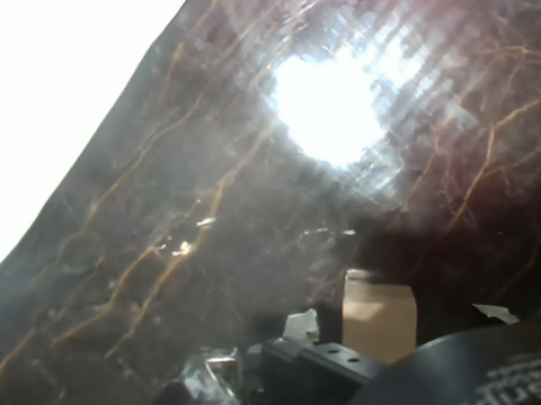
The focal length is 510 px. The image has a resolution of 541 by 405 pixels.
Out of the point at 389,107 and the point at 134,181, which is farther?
the point at 134,181

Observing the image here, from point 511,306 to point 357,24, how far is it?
0.14 m

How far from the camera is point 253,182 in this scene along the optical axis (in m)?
0.24

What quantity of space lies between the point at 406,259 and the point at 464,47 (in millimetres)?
97

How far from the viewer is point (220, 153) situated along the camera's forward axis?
241 millimetres

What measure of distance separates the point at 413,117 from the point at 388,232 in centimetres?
5.3

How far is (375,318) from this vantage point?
0.667 ft

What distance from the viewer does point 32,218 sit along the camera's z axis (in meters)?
0.26

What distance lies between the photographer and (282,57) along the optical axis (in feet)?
0.77

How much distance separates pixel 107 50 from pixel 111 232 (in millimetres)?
86

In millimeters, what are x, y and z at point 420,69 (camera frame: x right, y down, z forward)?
(67, -59, 224)

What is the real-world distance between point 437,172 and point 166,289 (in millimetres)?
139

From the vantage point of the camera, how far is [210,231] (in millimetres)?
244

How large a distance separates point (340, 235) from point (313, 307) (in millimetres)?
36

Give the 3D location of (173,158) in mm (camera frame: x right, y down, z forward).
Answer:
(-46, -21, 244)

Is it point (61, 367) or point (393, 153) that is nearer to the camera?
point (393, 153)

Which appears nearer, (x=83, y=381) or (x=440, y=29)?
(x=440, y=29)

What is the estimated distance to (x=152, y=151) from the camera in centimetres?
24.5

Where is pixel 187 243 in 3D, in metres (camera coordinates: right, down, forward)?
(-0.039, 0.020, 0.246)

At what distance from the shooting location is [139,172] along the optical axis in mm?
247

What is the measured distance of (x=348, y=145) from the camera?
0.23 m
